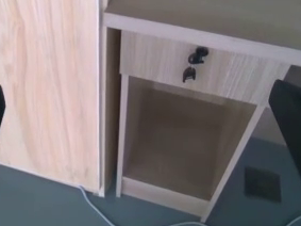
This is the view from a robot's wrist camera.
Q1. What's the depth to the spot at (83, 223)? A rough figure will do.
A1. approximately 105 centimeters

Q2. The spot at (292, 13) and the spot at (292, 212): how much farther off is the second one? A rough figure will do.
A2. approximately 51 centimeters

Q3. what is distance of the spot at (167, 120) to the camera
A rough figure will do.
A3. approximately 117 centimeters

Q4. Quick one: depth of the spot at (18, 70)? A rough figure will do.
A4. approximately 72 centimeters

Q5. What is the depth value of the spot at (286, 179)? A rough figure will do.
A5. approximately 121 centimeters

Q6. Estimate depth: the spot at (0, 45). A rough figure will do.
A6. approximately 68 centimeters

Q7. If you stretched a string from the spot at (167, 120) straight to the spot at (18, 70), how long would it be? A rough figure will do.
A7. approximately 57 centimeters

